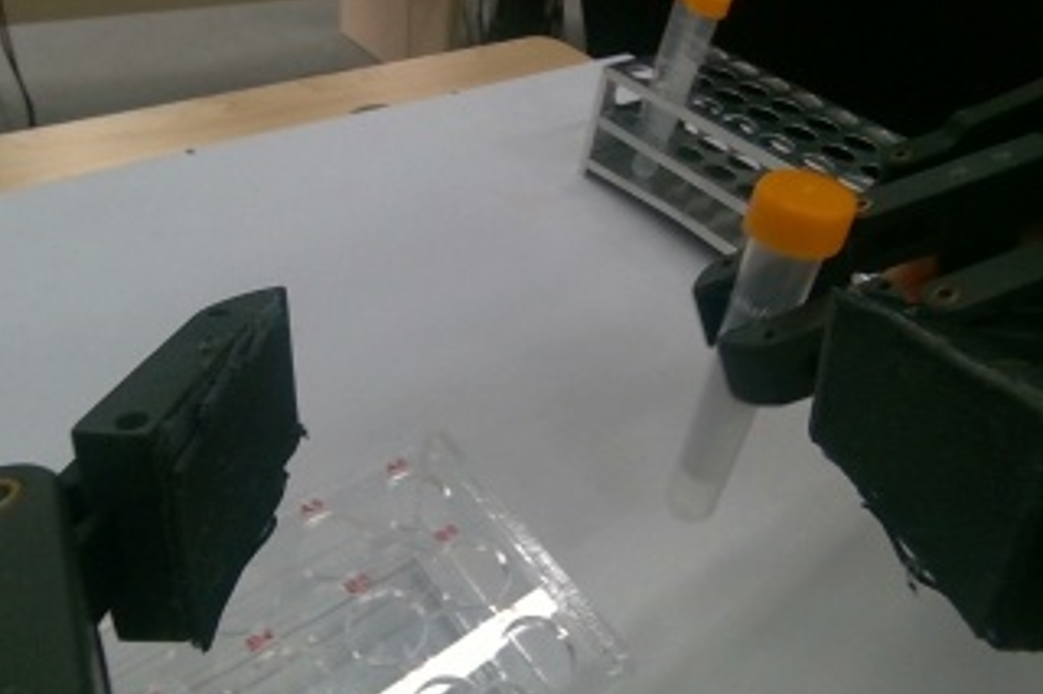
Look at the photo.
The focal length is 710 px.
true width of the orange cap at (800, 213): 2.1 cm
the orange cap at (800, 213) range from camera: 14.7 cm
